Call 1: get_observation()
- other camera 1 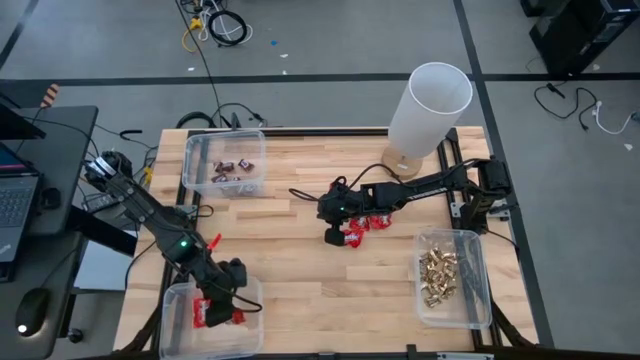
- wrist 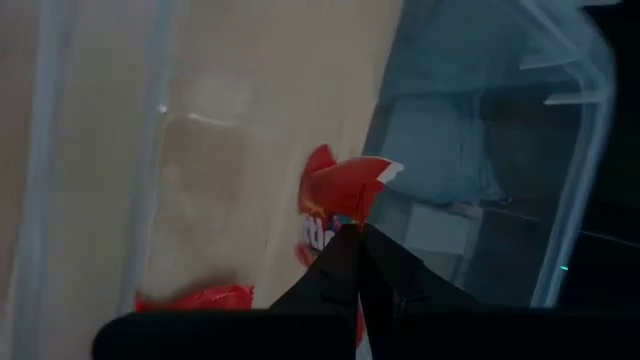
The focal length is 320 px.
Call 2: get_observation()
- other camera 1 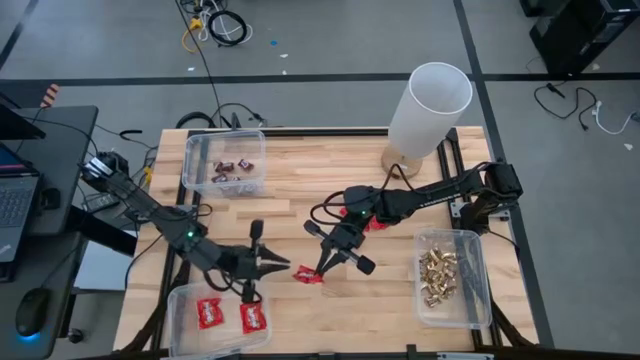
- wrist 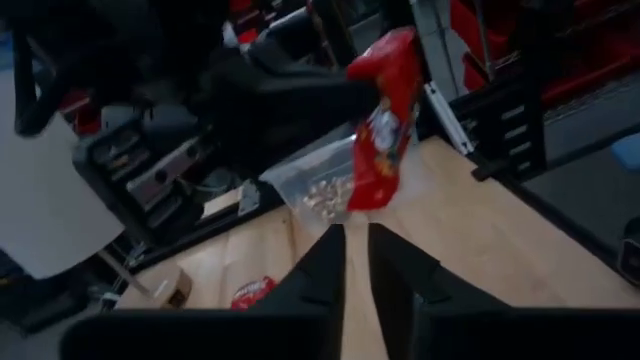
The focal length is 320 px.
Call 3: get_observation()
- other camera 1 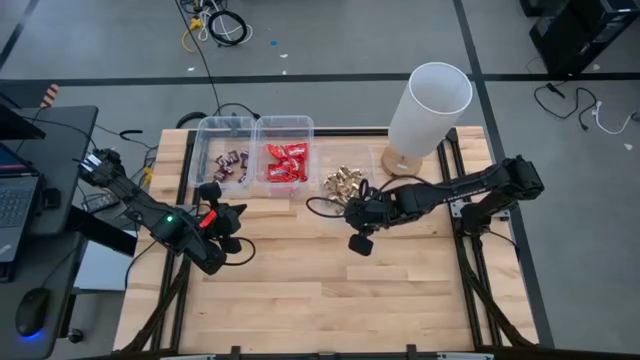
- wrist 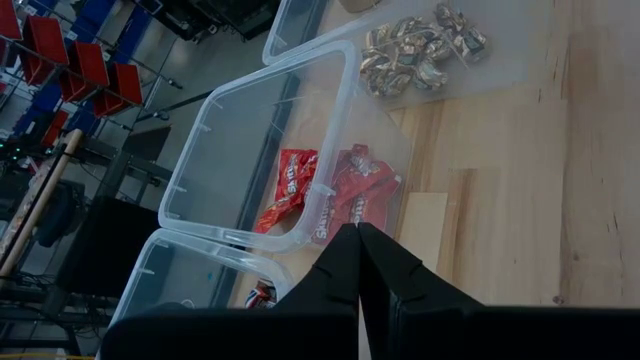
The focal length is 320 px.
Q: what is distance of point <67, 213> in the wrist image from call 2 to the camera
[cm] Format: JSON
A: {"value_cm": 43.5}
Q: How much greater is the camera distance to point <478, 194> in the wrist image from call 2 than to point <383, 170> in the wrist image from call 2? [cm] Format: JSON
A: {"value_cm": 32.0}
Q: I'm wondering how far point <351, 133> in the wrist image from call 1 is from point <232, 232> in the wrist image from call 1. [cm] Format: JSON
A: {"value_cm": 11.7}
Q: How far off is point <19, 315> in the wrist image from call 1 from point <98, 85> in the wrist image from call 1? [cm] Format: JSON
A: {"value_cm": 12.0}
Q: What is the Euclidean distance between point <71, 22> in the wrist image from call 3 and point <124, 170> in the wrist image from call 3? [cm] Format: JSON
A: {"value_cm": 226.1}
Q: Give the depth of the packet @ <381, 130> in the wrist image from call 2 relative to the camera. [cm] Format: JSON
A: {"value_cm": 14.9}
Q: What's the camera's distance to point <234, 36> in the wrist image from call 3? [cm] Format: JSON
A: {"value_cm": 325.7}
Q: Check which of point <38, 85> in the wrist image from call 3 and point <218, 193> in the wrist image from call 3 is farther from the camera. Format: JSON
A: {"value": "point <38, 85> in the wrist image from call 3"}
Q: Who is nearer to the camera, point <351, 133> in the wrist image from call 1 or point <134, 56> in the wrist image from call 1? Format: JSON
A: {"value": "point <134, 56> in the wrist image from call 1"}
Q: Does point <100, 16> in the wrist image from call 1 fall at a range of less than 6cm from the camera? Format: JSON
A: {"value": false}
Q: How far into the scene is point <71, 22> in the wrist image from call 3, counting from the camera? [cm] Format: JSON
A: {"value_cm": 339.6}
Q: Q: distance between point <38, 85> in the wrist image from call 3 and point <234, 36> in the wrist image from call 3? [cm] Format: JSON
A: {"value_cm": 219.1}
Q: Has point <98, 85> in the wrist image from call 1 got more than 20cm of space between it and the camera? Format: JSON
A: {"value": false}
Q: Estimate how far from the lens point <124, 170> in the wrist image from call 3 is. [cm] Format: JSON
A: {"value_cm": 236.3}
